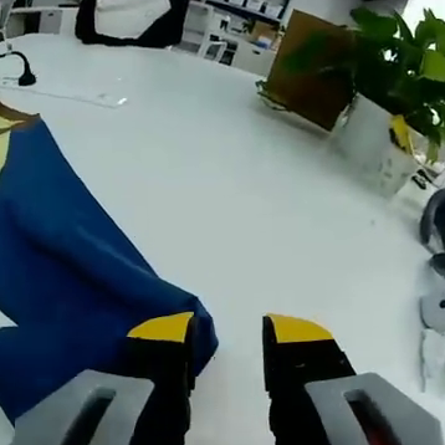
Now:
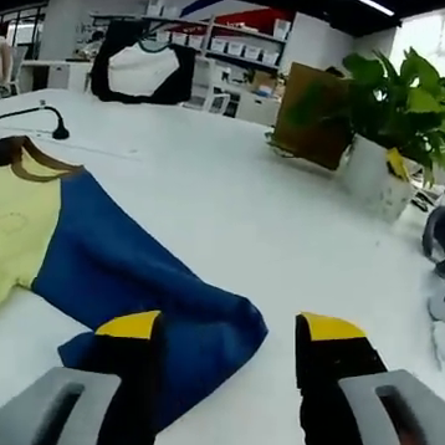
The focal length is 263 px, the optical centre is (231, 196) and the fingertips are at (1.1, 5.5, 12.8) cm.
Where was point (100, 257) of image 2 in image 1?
[32, 229]
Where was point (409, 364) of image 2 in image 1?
[383, 369]
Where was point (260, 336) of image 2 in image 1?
[211, 343]
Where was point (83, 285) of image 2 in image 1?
[12, 265]
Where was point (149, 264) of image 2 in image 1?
[90, 241]
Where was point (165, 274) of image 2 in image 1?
[107, 256]
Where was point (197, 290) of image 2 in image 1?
[141, 280]
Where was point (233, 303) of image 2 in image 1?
[180, 301]
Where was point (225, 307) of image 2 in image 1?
[172, 305]
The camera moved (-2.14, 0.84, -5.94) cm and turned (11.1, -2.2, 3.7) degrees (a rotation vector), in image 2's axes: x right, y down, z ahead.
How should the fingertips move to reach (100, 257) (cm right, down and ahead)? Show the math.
In image 1: (32, 229)
Lens distortion: too large to triangulate
Depth by eye ~ 20.6 cm
Right of the camera ~ -11.5 cm
Down from the camera ~ 5.4 cm
From the fingertips = (right, down, depth) - fingertips = (-11.5, 5.4, 20.6) - (1.1, 5.5, 12.8) = (-12.6, -0.1, 7.8) cm
Would the fingertips close on that exact spot? no
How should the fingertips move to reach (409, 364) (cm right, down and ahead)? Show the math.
In image 1: (383, 369)
Lens distortion: too large to triangulate
Depth by eye ~ 16.8 cm
Right of the camera ~ 17.1 cm
Down from the camera ~ 16.1 cm
From the fingertips = (right, down, depth) - fingertips = (17.1, 16.1, 16.8) - (1.1, 5.5, 12.8) = (16.0, 10.6, 4.0) cm
Would the fingertips close on that exact spot? no
